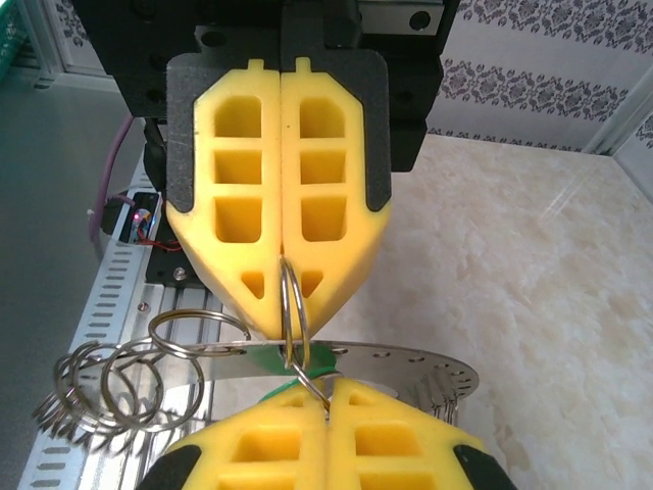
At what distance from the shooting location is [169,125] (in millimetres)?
90

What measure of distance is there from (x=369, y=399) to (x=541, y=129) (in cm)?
88.0

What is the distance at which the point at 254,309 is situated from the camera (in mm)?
86

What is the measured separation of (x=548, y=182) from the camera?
67.8 centimetres

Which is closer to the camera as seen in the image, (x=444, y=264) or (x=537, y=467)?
(x=537, y=467)

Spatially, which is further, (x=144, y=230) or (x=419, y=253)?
(x=419, y=253)

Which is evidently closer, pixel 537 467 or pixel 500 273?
pixel 537 467

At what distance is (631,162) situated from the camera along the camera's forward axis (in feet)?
2.557

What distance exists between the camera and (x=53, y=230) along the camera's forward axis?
433 millimetres

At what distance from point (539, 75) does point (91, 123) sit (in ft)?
2.428

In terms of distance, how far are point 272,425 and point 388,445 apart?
21 mm

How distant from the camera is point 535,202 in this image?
63.2cm

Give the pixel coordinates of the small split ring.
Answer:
(293, 316)

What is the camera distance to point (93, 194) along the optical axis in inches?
18.70

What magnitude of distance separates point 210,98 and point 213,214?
27 mm

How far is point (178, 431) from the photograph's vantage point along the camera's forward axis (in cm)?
33.1

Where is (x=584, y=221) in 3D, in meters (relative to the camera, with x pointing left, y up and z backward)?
(-0.405, 0.045, -0.625)

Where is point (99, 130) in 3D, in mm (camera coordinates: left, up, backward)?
(315, 165, -551)
